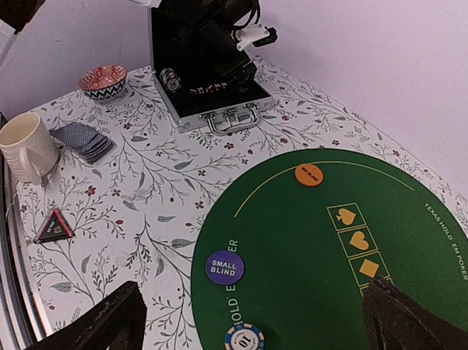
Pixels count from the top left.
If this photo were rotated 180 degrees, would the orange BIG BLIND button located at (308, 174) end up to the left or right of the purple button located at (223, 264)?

Left.

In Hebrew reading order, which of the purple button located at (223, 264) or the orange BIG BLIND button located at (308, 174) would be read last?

The purple button.

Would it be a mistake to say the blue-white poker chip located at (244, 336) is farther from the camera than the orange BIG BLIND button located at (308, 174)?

Yes.

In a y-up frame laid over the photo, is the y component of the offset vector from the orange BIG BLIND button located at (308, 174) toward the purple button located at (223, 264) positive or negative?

Negative.

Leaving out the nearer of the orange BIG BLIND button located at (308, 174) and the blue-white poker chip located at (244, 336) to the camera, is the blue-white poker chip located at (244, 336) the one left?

No.

